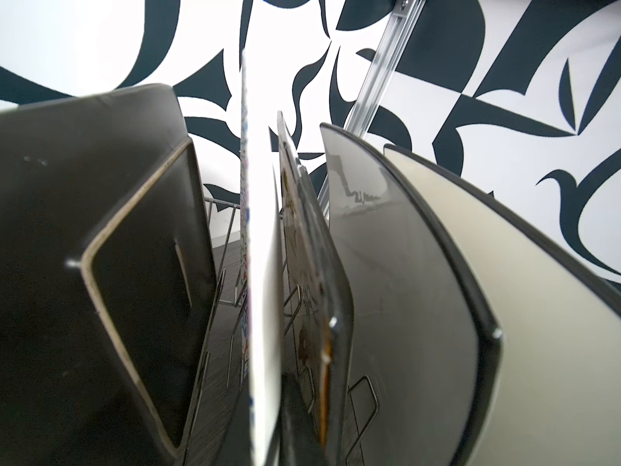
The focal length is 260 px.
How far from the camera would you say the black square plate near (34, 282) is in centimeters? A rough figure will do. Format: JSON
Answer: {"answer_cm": 6}
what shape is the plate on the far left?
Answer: square with rounded corners
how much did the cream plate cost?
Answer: can't tell from the photo
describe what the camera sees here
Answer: Several plates stand on edge in a wire rack, with a bold dark-and-white patterned surface behind them.
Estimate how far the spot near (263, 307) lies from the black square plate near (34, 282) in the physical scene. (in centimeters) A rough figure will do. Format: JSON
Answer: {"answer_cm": 6}
